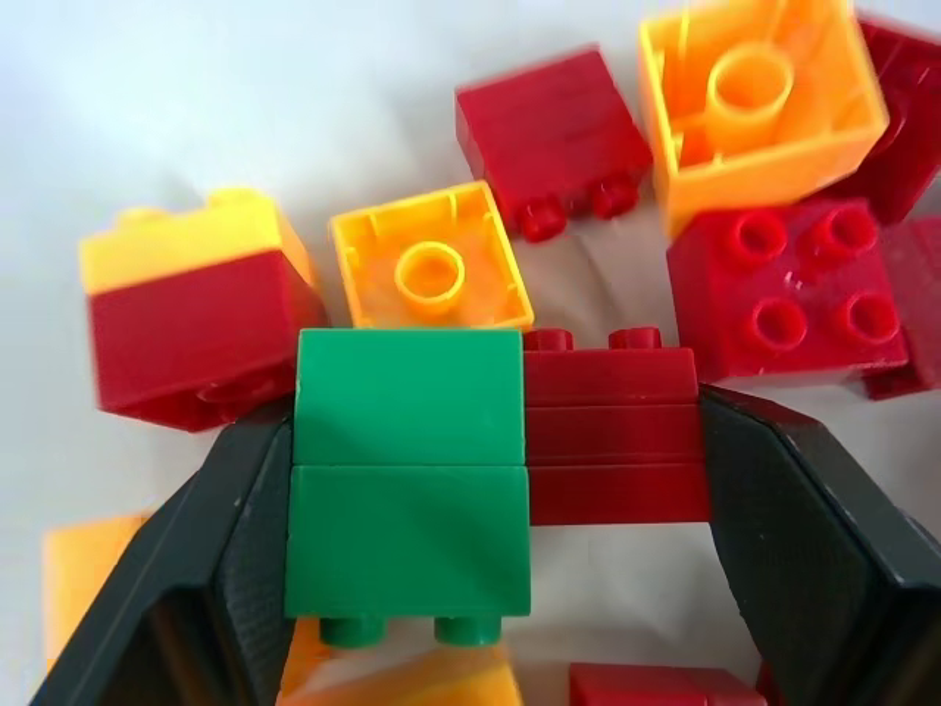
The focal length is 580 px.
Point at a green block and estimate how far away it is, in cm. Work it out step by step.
Location: (406, 396)
Edges: (296, 397), (522, 397)
Size in pixels = 522 − 296 = 226 px
Actual size ≈ 3.3 cm
Depth = focal length × actual size ÷ size in pixels = 580 × 3.3 ÷ 226 = 8.5 cm
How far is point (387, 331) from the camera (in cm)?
8.8
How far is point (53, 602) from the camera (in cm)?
9.2
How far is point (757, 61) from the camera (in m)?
0.10
